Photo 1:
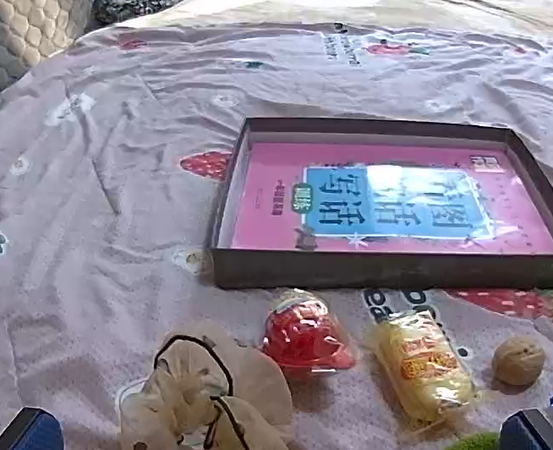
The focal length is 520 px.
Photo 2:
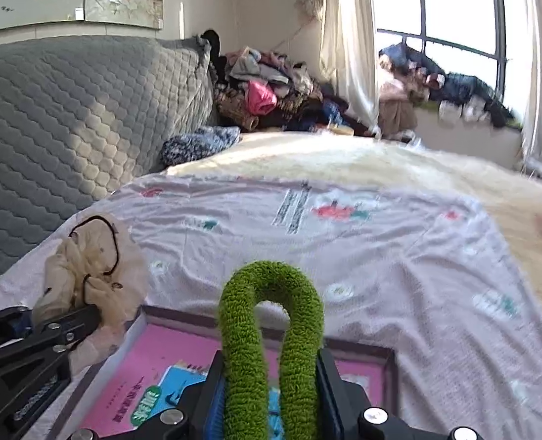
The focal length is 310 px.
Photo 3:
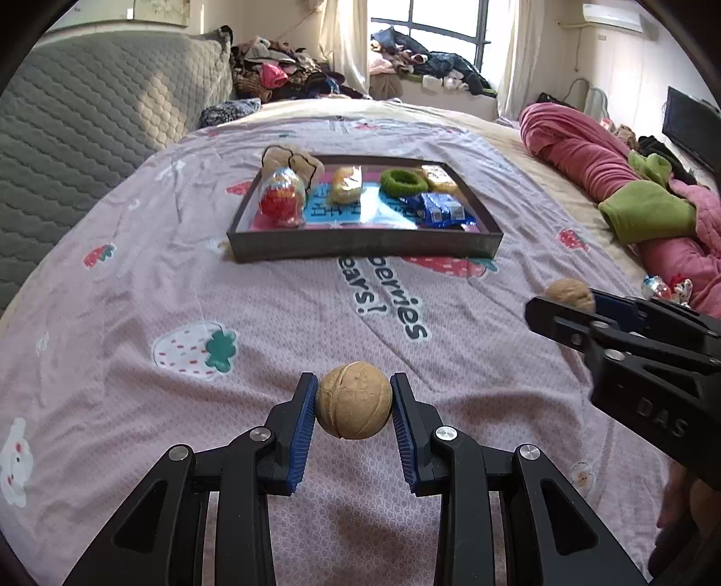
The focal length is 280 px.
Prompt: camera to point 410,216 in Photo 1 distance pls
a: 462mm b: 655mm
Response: a

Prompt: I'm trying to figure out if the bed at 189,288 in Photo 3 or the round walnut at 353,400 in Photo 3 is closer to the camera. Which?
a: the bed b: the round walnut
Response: b

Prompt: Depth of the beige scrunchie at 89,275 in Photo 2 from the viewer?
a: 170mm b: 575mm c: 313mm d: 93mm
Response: a

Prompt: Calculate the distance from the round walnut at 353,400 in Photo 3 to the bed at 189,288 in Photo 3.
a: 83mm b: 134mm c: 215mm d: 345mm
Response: c

